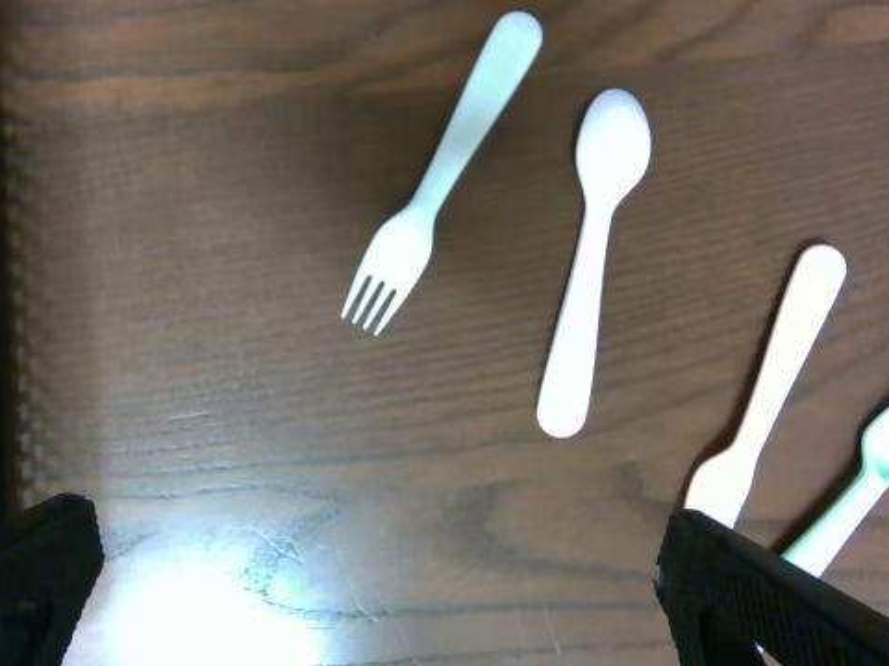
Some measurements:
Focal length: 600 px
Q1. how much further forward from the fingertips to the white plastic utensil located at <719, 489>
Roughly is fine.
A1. About 0.14 m.

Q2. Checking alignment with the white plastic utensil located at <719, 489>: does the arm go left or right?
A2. Right.

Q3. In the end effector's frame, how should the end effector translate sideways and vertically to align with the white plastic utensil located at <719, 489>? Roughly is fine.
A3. 0.15 m to the right, 0.11 m down.

